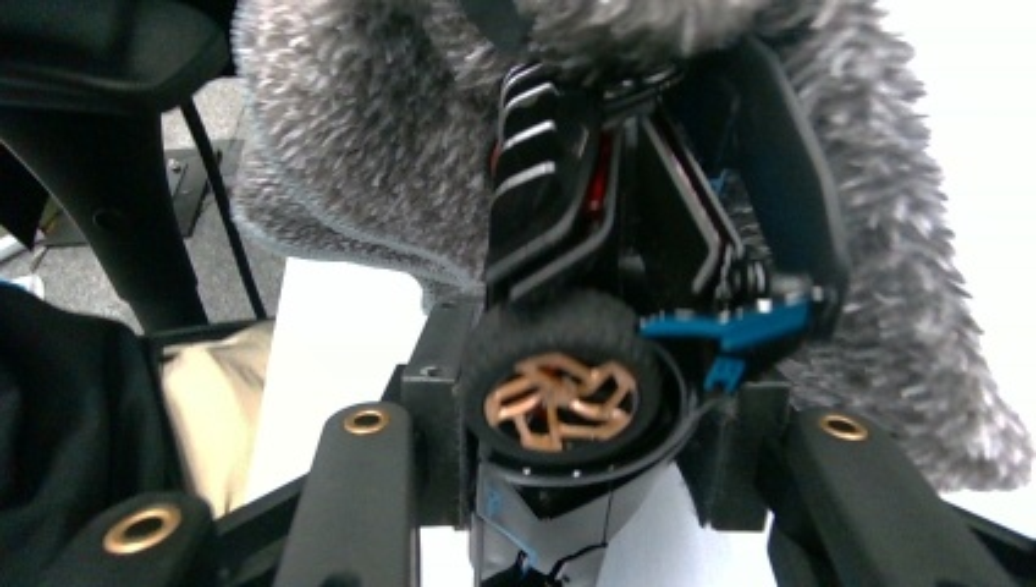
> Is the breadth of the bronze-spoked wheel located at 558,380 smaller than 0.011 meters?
Nope.
